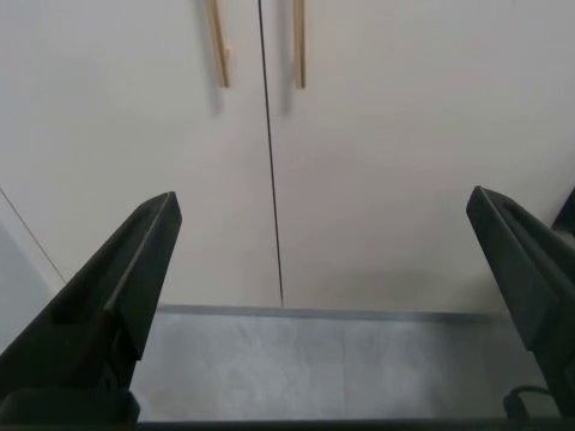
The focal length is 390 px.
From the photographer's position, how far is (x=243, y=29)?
0.366m

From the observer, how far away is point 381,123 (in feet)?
1.418

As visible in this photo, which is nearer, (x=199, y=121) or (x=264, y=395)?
(x=199, y=121)

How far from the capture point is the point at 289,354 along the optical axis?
724 millimetres

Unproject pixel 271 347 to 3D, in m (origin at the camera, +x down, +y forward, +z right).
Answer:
(0.248, 0.733, -0.029)

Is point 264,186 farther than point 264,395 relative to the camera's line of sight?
No

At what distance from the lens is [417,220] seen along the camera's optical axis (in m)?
0.534

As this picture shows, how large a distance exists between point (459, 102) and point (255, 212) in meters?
0.278

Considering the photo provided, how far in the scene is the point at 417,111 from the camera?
421 mm

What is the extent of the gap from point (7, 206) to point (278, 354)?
49.0 cm

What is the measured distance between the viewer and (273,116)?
0.429 m

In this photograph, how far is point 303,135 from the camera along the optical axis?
0.445 m

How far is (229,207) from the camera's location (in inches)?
20.50

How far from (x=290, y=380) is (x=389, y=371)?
0.180 meters

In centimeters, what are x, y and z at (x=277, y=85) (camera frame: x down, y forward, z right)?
(-13.3, 40.4, -1.0)

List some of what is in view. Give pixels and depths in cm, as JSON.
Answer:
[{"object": "cabinet doors", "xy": [395, 143], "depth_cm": 44.9}]

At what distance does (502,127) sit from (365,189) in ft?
0.553

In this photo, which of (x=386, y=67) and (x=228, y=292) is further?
(x=228, y=292)
